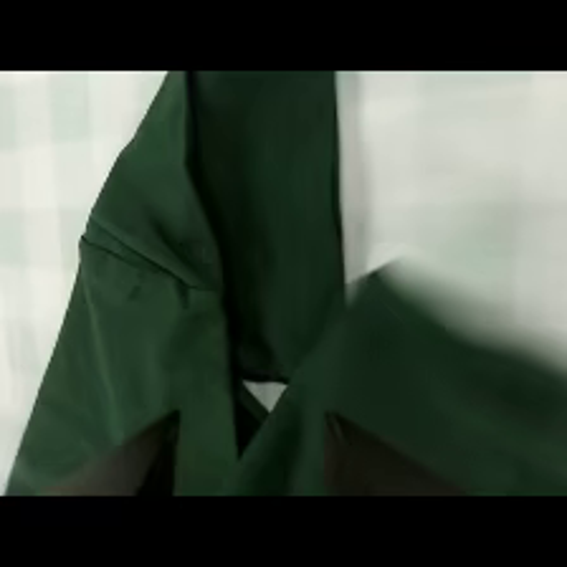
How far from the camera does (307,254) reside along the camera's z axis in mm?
263

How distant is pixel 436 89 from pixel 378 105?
0.023 meters

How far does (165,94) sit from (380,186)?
0.127m

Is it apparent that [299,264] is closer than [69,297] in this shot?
Yes

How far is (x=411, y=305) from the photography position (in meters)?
0.237

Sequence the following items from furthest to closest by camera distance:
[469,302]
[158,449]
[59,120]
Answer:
[59,120], [469,302], [158,449]

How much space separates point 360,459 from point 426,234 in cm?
11.0

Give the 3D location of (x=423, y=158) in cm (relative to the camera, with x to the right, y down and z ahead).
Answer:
(6.8, -6.0, 22.3)

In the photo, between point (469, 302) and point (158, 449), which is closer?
point (158, 449)

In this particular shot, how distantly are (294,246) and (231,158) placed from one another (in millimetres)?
54

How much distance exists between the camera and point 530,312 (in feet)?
0.683

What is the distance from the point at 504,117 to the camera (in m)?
0.203

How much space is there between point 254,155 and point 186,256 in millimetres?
67

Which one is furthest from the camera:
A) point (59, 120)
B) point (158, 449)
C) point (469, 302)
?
point (59, 120)

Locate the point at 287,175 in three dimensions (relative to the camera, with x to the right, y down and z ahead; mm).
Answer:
(18, -63, 261)

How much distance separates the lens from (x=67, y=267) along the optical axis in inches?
15.10

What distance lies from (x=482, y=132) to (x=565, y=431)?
0.112 meters

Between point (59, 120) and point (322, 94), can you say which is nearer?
point (322, 94)

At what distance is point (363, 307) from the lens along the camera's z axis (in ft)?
0.816

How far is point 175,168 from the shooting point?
0.294 metres

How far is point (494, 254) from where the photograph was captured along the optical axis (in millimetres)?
213

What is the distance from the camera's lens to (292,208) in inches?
10.36

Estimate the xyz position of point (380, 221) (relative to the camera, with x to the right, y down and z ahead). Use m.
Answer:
(0.055, -0.039, 0.239)
